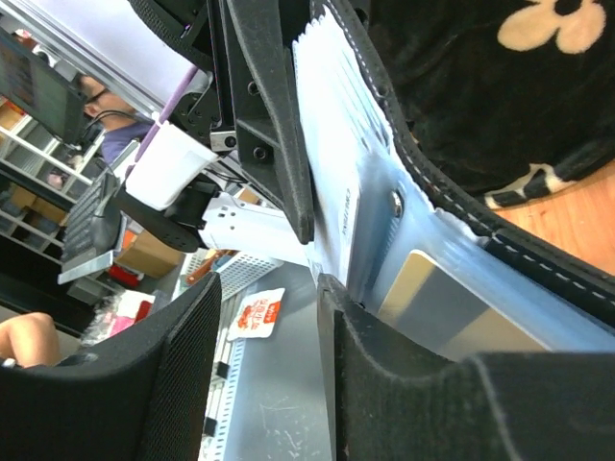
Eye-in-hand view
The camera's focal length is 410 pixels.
Q1. Tell me how far it is between the surface at x=325, y=157 and the surface at x=342, y=342.
A1. 5.7 centimeters.

Q2. I'd like the distance from the camera to the surface at x=559, y=183.
A2. 49.0 centimeters.

Q3. I want to know how far the surface at x=342, y=342 is from the camera.
A3. 8.5 centimeters.

Q4. i need the depth for the surface at x=38, y=363
A4. 94.2 centimeters.

Q5. Which is the far one, the surface at x=325, y=157 or the surface at x=434, y=137?
A5. The surface at x=434, y=137.

Q6. Distance of the surface at x=354, y=43 from the lens?
A6. 10.7 centimeters.

Q7. Estimate the camera's range to the surface at x=51, y=279.
A7. 434.0 centimeters.

Q8. How far is the surface at x=354, y=43 located from the surface at x=559, y=183?
A8. 47.4 centimeters.

